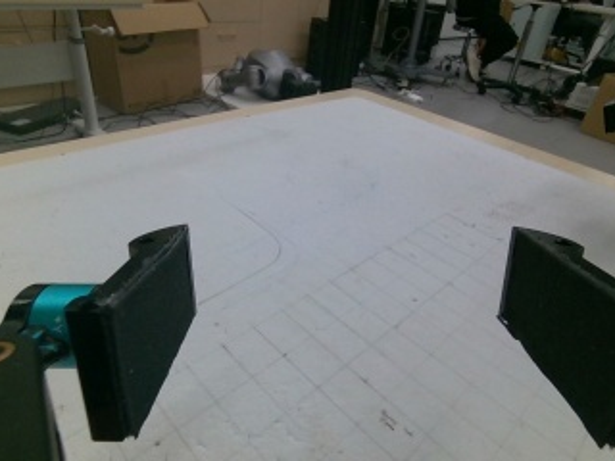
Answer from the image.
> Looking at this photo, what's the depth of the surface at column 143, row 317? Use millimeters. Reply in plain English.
The depth of the surface at column 143, row 317 is 73 mm.
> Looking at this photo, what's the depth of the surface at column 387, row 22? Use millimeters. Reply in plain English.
The depth of the surface at column 387, row 22 is 3554 mm.
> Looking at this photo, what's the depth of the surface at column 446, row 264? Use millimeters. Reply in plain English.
The depth of the surface at column 446, row 264 is 282 mm.
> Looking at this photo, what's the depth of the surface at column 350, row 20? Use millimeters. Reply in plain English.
The depth of the surface at column 350, row 20 is 1287 mm.
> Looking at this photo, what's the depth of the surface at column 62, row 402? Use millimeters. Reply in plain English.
The depth of the surface at column 62, row 402 is 172 mm.
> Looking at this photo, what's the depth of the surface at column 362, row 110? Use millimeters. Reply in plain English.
The depth of the surface at column 362, row 110 is 552 mm.
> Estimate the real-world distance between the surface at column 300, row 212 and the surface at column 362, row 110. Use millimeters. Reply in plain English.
The distance of the surface at column 300, row 212 from the surface at column 362, row 110 is about 287 mm.
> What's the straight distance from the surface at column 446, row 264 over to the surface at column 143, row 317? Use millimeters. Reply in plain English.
The distance from the surface at column 446, row 264 to the surface at column 143, row 317 is 243 mm.
